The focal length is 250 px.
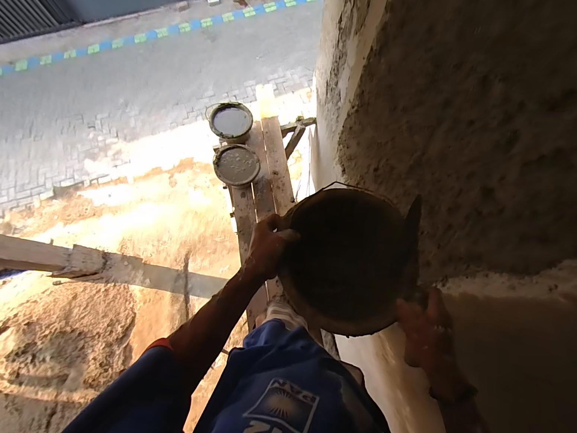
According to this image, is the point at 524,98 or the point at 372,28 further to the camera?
the point at 372,28

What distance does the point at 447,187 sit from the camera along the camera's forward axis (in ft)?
2.069

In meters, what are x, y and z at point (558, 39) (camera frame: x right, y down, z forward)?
(0.382, -0.251, 0.357)

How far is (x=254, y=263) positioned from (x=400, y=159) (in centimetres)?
68.0

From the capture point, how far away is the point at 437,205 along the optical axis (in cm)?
68.7

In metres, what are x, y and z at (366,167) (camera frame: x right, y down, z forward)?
(0.344, -0.217, 1.119)

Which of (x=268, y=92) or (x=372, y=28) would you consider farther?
(x=268, y=92)

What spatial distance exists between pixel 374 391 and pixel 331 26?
6.783 ft

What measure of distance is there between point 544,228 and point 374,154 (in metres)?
0.642

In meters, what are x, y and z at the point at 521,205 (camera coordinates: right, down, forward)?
(0.416, -0.020, 0.451)

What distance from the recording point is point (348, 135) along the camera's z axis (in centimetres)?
121.3

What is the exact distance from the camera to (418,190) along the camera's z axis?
0.771 m

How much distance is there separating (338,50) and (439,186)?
0.848m

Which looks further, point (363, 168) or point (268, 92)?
point (268, 92)

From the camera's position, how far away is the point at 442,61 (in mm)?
564

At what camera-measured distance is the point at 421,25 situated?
1.990 feet

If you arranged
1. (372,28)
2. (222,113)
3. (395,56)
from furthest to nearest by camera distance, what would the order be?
1. (222,113)
2. (372,28)
3. (395,56)

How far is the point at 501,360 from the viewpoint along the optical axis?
534 millimetres

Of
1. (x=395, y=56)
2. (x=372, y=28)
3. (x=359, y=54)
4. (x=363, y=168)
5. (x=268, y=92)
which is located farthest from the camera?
(x=268, y=92)

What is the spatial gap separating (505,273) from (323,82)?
1.264 meters

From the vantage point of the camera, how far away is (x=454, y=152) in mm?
601

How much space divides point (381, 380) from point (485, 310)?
1219mm

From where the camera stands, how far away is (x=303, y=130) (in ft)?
5.593
